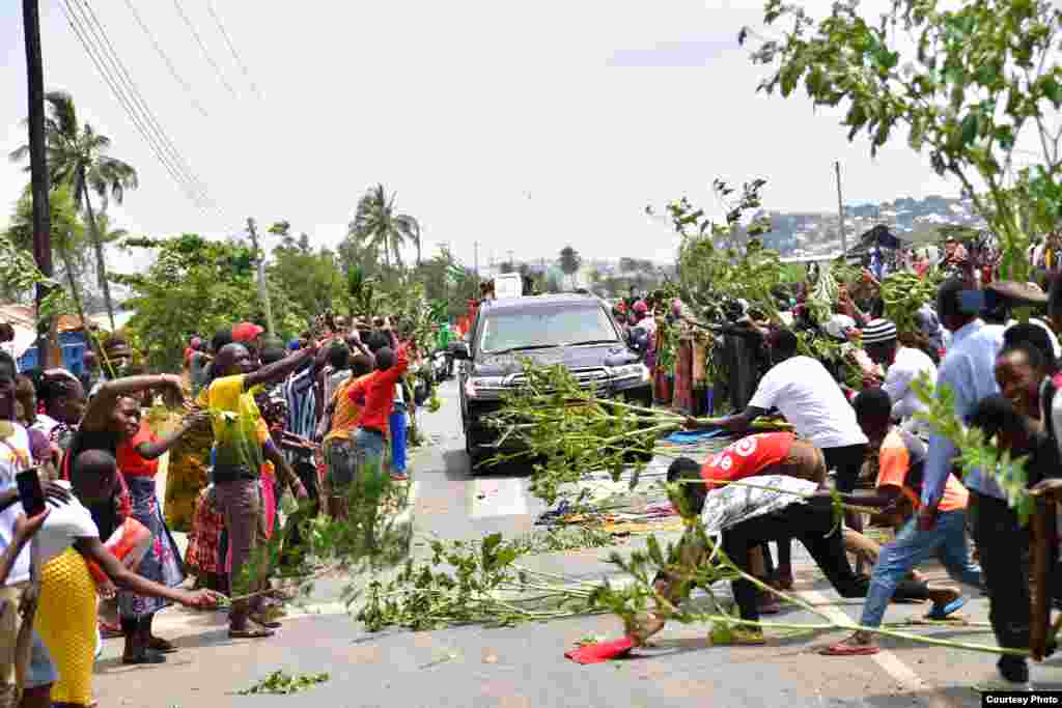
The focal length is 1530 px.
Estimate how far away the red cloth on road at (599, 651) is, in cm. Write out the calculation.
Edges: (565, 656), (634, 646)
Real size ~ 37.9 cm
Size in the image = sqrt((634 - 565)**2 + (656 - 646)**2) = 70 px
Depth = focal length * real size / size in the image = 1530 * 37.9 / 70 = 828.4 cm
